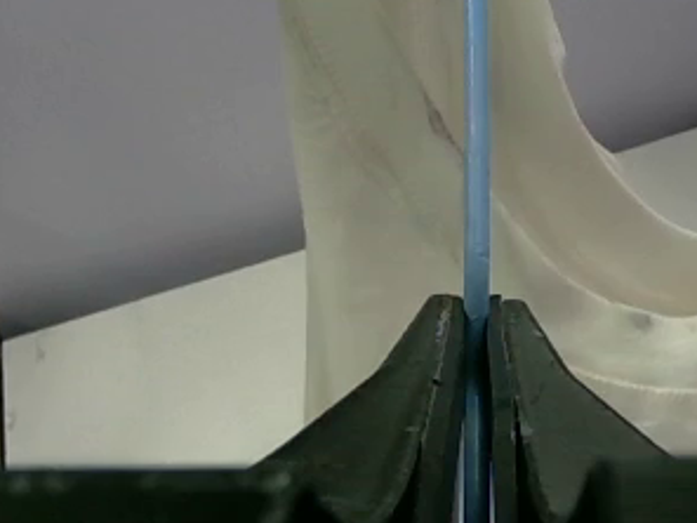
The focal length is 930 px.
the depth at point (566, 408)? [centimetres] 9.5 cm
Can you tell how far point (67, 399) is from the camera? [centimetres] 74.2 cm
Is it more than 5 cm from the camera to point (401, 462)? yes
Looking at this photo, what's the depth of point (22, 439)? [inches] 28.2 in
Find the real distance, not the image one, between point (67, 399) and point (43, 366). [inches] 1.9 in
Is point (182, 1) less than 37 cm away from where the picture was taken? no
